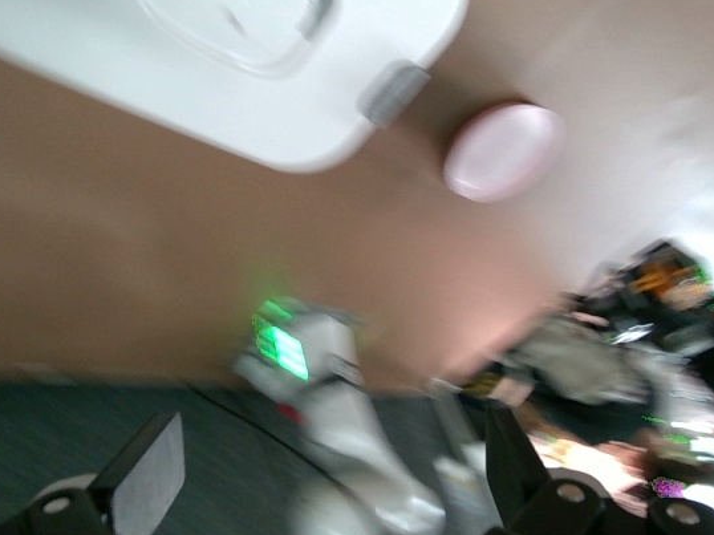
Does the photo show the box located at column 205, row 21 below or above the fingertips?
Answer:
The box located at column 205, row 21 appears above the fingertips in the photo.
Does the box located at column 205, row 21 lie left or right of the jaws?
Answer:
Looks like left.
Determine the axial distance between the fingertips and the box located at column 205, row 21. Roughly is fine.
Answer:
About 21 centimetres along the axis.
